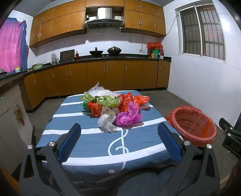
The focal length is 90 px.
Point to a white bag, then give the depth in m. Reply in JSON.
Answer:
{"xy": [107, 121], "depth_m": 0.322}

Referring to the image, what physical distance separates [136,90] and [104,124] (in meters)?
1.898

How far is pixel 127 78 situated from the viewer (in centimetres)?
191.1

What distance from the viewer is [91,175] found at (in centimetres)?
17.7

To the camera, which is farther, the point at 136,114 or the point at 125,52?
the point at 125,52

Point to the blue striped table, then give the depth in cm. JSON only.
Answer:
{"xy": [90, 140], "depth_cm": 28.0}

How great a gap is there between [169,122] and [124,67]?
62.61 inches

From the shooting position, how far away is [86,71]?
1.678 meters

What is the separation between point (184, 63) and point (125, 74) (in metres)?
1.297

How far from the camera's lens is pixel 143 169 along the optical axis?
210 millimetres

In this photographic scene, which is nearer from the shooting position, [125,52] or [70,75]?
[70,75]

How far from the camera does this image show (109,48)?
179.9 cm

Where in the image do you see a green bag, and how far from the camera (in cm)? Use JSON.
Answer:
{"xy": [105, 100], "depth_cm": 38.5}

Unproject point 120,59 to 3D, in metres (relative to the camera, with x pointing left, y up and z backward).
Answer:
(-0.013, 0.768, -1.721)

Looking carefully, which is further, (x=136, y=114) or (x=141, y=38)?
(x=141, y=38)

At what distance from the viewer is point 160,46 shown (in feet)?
6.652

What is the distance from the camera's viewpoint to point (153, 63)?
186.6 centimetres

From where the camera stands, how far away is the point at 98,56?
1.849 meters

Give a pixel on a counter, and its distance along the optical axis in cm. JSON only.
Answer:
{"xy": [105, 59], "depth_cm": 165.9}

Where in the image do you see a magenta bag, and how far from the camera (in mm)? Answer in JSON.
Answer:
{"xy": [129, 116], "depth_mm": 356}

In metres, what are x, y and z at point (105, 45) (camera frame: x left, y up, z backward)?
(0.354, 1.318, -2.008)

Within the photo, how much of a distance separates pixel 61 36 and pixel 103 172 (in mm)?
2539
